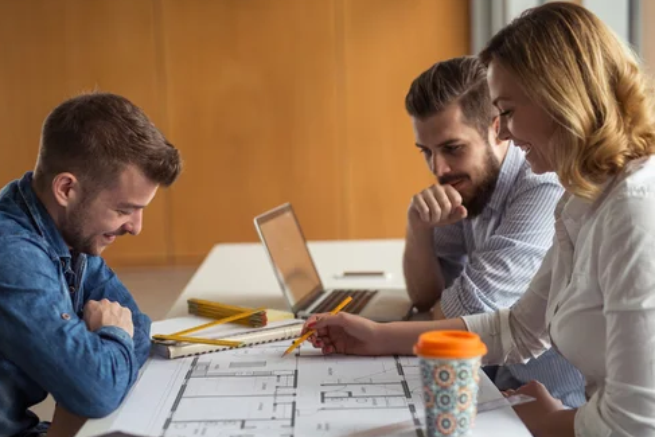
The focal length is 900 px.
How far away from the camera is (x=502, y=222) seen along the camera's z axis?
205cm

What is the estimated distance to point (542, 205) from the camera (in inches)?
79.4

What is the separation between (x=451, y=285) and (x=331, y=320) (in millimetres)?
582

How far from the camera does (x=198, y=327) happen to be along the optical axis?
5.76 feet

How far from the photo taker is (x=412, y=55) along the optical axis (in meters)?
5.76

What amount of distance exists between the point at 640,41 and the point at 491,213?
132 cm

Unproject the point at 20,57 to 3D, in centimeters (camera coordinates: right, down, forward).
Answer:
(-197, -104, 578)

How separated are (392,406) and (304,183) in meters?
4.64

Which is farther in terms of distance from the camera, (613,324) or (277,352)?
(277,352)

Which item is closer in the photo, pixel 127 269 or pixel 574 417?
pixel 574 417

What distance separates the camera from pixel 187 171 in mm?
5850

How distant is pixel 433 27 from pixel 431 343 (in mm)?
4885

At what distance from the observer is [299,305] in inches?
83.6

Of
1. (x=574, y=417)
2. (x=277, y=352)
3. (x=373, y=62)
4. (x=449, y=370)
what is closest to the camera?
(x=449, y=370)

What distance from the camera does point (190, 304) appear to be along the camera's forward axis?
6.60 ft

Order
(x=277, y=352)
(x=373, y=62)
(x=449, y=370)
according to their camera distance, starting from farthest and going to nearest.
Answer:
1. (x=373, y=62)
2. (x=277, y=352)
3. (x=449, y=370)

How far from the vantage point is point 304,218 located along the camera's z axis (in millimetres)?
5894

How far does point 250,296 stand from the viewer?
2.30 meters

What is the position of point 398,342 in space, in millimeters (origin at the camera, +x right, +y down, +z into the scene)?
(124, 216, 1573)

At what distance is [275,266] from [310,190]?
380 centimetres

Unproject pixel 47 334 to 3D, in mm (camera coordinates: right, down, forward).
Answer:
(-420, 174, 1344)

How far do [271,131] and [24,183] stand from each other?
430 centimetres

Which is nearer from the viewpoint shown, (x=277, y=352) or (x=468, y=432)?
(x=468, y=432)
